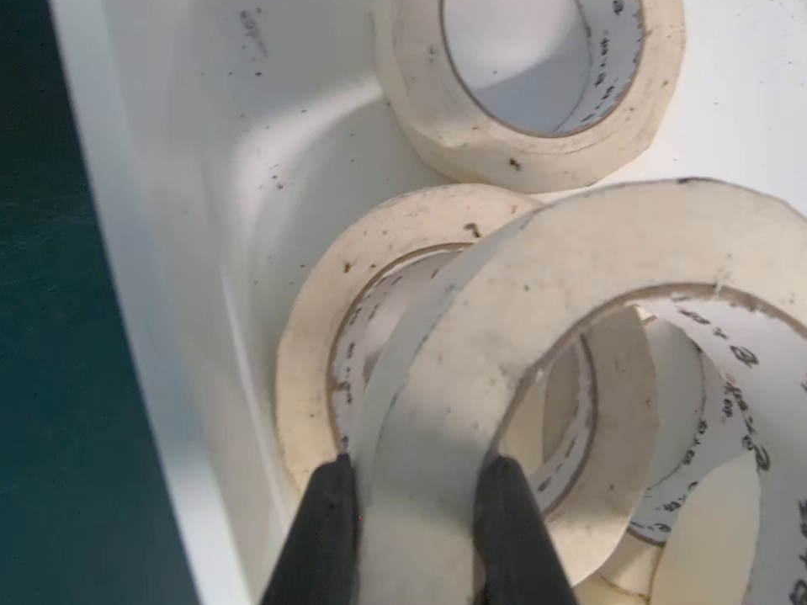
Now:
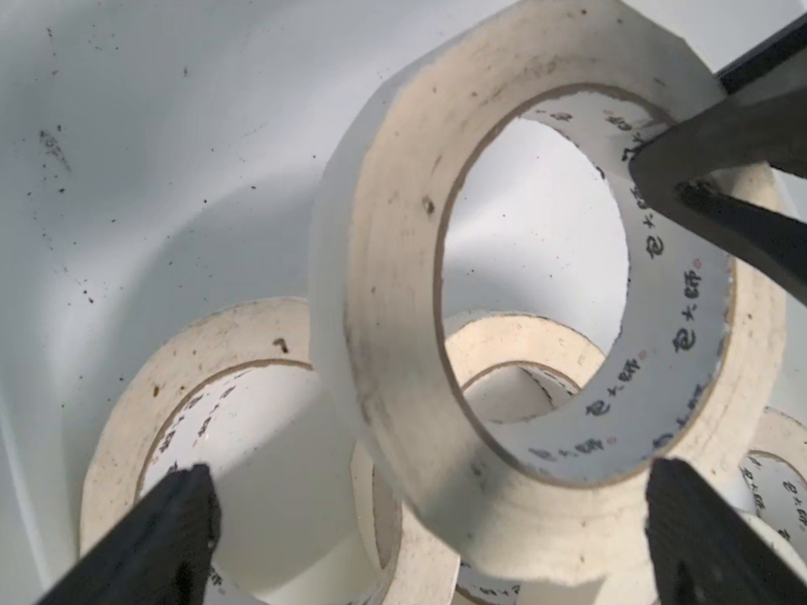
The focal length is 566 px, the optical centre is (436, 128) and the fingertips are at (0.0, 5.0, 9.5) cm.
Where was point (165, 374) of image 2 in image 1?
[355, 253]
